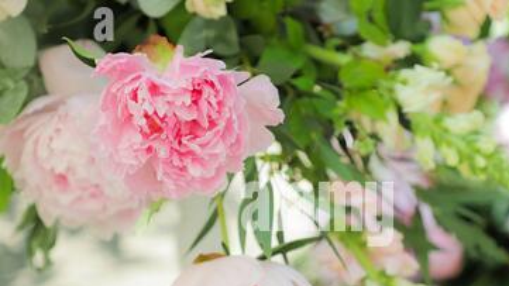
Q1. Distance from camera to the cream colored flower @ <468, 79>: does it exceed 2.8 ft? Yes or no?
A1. yes

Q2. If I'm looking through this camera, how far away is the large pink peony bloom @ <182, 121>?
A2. 3.9 ft

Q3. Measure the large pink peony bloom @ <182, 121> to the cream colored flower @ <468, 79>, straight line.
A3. 0.8 ft

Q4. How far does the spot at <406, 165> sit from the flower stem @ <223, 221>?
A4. 0.7 ft

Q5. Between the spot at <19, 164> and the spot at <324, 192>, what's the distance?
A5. 0.7 ft

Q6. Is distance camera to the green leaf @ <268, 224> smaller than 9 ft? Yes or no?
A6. yes

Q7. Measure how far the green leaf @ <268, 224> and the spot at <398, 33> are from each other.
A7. 0.6 ft

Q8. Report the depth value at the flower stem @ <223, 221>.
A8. 4.1 ft

